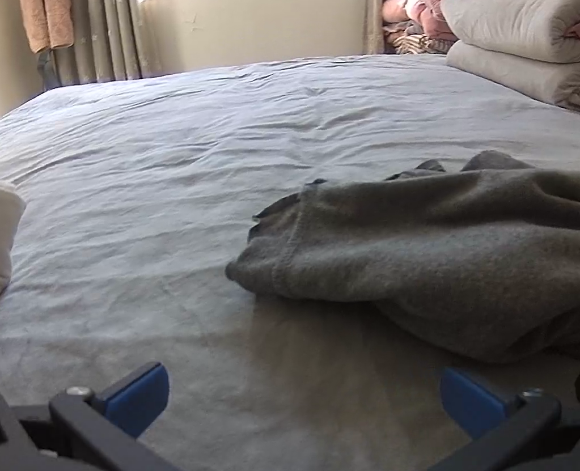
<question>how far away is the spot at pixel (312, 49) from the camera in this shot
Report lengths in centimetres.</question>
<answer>235.2</answer>
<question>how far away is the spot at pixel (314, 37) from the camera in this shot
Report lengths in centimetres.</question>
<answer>231.9</answer>
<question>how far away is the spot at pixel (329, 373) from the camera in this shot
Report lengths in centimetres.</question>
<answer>17.8</answer>
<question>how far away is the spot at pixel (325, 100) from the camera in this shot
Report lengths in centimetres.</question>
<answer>69.6</answer>
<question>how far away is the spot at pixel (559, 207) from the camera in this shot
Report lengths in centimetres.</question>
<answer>16.5</answer>
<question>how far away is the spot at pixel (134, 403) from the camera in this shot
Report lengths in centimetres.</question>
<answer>10.9</answer>
